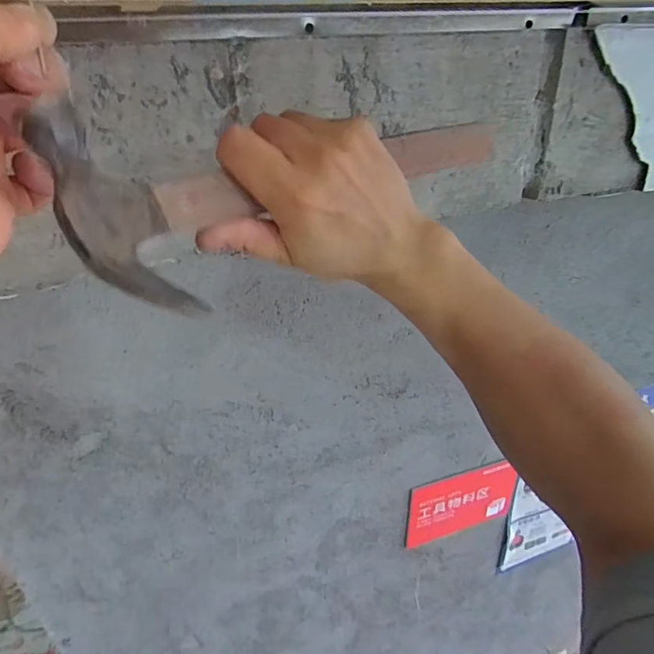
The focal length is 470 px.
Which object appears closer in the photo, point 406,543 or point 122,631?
point 122,631

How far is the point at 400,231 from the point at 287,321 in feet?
1.571

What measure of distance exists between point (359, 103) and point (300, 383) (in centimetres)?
44.6

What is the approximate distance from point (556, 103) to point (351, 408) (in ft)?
1.854

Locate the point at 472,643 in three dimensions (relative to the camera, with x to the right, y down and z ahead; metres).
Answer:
(0.458, 0.996, 1.461)

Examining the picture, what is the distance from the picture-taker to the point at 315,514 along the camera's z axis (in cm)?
94.0

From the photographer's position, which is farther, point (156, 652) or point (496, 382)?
point (156, 652)

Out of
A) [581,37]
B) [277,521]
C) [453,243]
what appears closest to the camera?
[453,243]

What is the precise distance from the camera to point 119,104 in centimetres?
43.4

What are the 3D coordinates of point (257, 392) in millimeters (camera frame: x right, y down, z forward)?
(-115, 108, 771)

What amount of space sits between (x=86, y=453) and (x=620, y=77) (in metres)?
0.899

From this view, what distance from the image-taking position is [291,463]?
86.5cm

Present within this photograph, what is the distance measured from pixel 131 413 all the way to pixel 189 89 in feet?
1.554

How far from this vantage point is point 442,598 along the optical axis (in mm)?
1259

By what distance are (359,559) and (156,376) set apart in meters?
0.668

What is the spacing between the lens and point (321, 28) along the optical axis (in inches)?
18.12

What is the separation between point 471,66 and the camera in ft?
1.759

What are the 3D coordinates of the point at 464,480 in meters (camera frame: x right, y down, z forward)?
(0.311, 0.349, 1.059)

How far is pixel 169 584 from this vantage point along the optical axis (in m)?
0.884

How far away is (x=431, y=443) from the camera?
98.0cm

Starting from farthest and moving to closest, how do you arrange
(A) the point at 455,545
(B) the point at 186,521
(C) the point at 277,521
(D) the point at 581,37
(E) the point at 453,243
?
(A) the point at 455,545
(C) the point at 277,521
(B) the point at 186,521
(D) the point at 581,37
(E) the point at 453,243

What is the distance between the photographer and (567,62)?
576 mm
